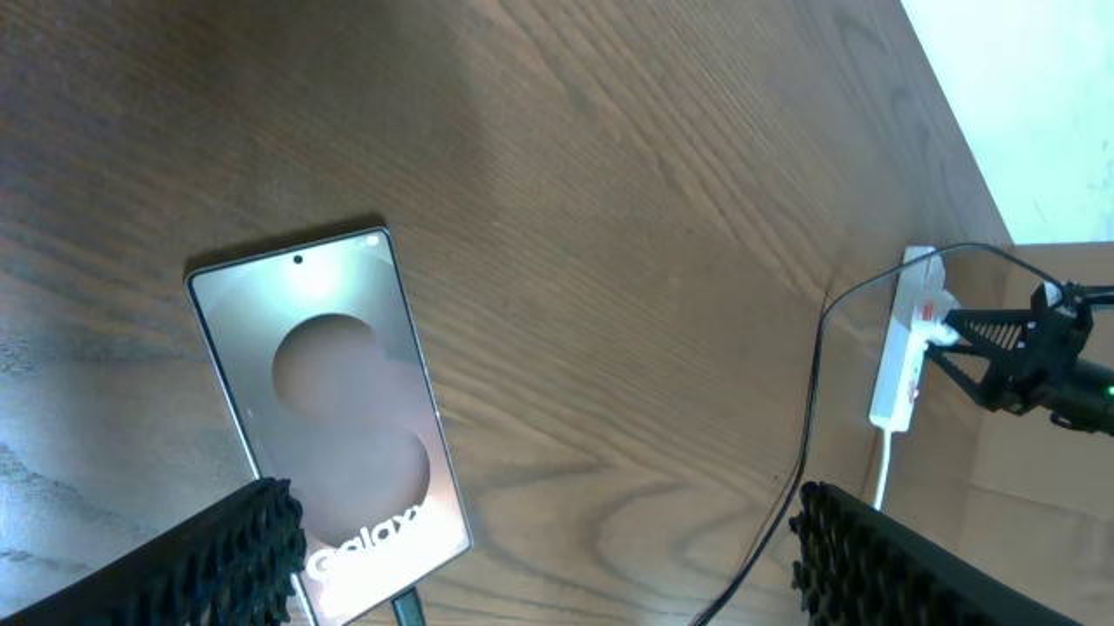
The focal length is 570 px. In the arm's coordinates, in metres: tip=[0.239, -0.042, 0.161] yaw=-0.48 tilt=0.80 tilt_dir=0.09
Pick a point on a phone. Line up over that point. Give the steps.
Phone: at (303, 312)
Going straight down, the gripper lands at: (277, 377)
Gap right in the picture ≈ 0.009 m
Gap up in the picture ≈ 0.027 m
Picture right, in the arm's axes = (cos(yaw), sin(yaw)) = (cos(-0.48), sin(-0.48)) = (0.887, -0.462)
Picture up, in the arm's axes = (-sin(yaw), cos(yaw)) = (0.462, 0.887)
Move = gap right × picture right + gap up × picture up = 0.009 × (0.887, -0.462) + 0.027 × (0.462, 0.887) = (0.020, 0.020) m
New position = tip + move = (0.239, -0.042) + (0.020, 0.020) = (0.259, -0.022) m
Length of the move = √(0.020² + 0.020²) = 0.028 m
Lined up to begin with (within 0.02 m)? 0.028 ≥ 0.02, so no
